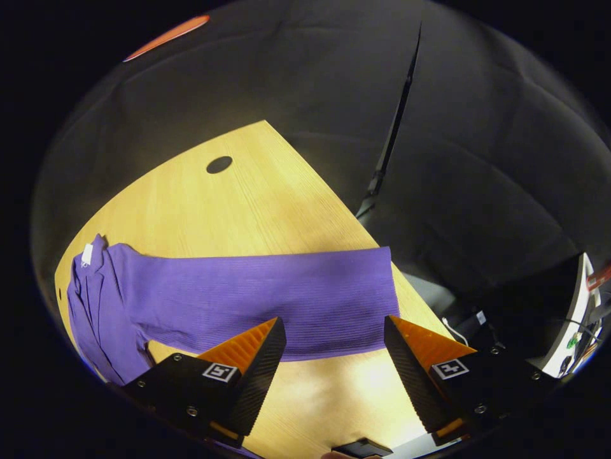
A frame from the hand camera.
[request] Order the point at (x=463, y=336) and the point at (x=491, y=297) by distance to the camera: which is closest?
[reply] The point at (x=463, y=336).
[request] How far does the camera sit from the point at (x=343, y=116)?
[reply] Roughly 44.8 cm.
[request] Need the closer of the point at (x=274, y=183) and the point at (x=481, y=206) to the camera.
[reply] The point at (x=274, y=183).
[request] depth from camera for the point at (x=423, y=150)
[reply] Roughly 52.5 cm.
